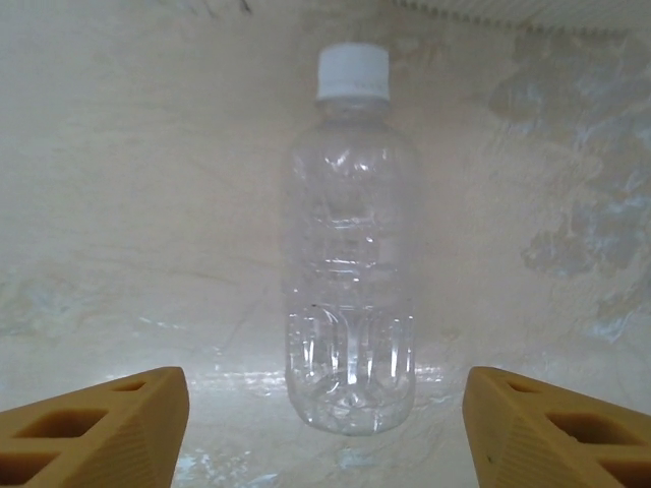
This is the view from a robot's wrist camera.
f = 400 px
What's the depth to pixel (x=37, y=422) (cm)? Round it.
approx. 7 centimetres
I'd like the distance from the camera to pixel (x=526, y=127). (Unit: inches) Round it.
approx. 8 inches
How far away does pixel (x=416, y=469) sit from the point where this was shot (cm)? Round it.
approx. 24 centimetres
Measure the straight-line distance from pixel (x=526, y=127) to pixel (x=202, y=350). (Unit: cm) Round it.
approx. 21 centimetres
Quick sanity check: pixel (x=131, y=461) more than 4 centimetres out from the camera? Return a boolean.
true
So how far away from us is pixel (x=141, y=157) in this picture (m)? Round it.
approx. 0.21 metres
